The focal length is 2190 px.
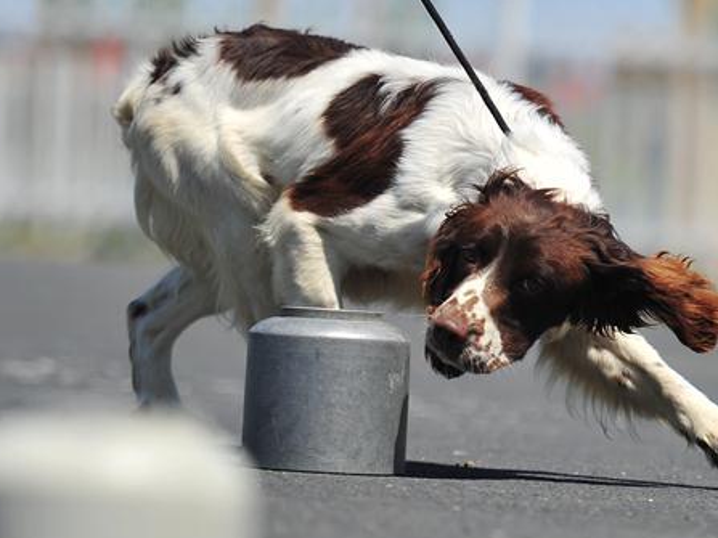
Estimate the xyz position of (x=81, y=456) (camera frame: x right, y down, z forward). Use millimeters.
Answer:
(-378, 256, 3023)

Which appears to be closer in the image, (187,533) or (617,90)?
(187,533)

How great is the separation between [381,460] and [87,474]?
3.04m

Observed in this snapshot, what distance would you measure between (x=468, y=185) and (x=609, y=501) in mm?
1082

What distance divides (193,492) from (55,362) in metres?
7.53

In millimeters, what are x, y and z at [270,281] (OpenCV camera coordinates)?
(-272, 39, 6790)

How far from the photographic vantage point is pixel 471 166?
251 inches

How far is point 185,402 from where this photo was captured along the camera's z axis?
9.02m

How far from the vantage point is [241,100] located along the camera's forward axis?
7.00 m

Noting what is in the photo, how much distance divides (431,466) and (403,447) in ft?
1.63

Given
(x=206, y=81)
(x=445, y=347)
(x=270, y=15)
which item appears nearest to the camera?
(x=445, y=347)

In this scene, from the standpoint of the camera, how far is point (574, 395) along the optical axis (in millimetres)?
6704

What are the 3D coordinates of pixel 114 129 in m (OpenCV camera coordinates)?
(-2.21, -1.27, 19.98)

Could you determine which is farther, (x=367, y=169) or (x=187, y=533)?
(x=367, y=169)

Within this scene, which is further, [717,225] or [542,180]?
[717,225]

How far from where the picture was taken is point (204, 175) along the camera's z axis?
22.9ft

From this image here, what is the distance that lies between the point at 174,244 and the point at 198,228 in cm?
20

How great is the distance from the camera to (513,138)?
6.38m

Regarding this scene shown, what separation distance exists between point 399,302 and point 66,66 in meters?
13.4

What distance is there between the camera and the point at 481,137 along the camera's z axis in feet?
21.0

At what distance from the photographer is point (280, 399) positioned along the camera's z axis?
5897mm

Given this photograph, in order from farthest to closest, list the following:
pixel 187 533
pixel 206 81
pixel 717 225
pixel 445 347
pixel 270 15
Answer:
1. pixel 270 15
2. pixel 717 225
3. pixel 206 81
4. pixel 445 347
5. pixel 187 533

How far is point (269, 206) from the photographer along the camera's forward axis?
685 cm
